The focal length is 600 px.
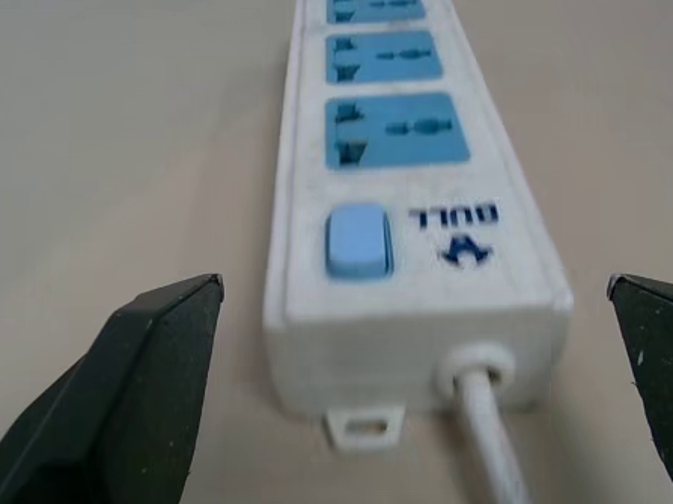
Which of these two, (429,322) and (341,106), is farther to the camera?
(341,106)

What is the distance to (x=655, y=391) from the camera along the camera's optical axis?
88 millimetres

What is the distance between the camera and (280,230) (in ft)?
0.40

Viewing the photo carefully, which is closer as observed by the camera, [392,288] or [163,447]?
[163,447]

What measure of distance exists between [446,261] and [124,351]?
0.201 feet

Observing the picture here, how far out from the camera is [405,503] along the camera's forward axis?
115 millimetres

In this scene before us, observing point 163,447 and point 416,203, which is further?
point 416,203

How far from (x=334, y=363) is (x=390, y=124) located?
0.217ft

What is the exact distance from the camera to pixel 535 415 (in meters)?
0.12

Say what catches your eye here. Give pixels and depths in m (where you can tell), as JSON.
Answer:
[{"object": "switch", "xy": [359, 244], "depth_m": 0.112}, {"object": "cord", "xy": [494, 443]}]

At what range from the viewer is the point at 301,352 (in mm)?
109

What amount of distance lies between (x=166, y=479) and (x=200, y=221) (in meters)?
0.11

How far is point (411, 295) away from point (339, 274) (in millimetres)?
14

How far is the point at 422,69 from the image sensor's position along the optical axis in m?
0.17

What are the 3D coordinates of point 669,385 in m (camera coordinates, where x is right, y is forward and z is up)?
(0.049, 0.084, -0.020)

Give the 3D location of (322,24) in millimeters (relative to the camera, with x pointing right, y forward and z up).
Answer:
(-4, 194, 75)

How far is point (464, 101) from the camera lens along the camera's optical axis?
0.15 metres

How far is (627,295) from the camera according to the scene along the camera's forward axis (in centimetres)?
9.6
